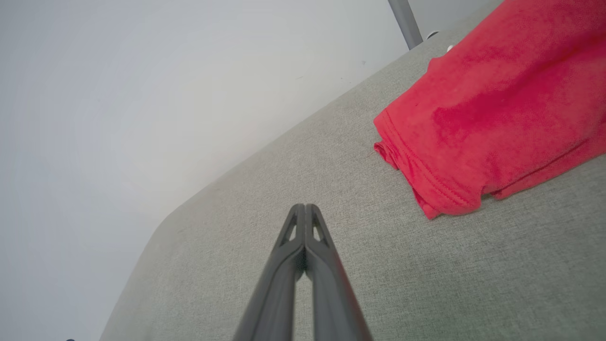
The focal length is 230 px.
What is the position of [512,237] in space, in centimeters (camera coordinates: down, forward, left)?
(4.4, 14.9, -13.8)

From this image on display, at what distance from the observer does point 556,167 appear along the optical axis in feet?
0.49

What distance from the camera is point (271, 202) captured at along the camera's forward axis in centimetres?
33.5

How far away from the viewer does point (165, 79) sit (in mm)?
588

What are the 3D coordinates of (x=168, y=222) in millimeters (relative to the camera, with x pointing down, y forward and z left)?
(145, 640, 365)

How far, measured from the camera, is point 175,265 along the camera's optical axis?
0.42 m

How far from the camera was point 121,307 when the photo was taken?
1.650ft

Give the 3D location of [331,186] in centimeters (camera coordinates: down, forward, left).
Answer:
(2.1, 27.9, -3.5)

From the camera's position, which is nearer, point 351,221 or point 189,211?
point 351,221

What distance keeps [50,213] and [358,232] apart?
2.857 ft

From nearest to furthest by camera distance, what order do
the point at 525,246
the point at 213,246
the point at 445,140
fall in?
the point at 525,246
the point at 445,140
the point at 213,246

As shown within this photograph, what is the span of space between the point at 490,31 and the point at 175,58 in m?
0.61

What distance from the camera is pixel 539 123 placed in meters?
0.16

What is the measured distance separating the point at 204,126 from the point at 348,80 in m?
0.41

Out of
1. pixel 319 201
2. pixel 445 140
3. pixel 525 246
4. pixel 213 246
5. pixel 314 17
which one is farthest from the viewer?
pixel 314 17

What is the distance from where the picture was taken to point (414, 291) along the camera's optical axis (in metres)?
0.17

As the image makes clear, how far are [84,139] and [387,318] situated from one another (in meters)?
0.80

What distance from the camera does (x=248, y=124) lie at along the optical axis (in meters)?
0.68

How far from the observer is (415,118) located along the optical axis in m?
0.22

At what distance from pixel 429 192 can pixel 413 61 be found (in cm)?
25.3

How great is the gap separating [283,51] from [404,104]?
42.1cm

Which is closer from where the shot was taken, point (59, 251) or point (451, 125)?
point (451, 125)
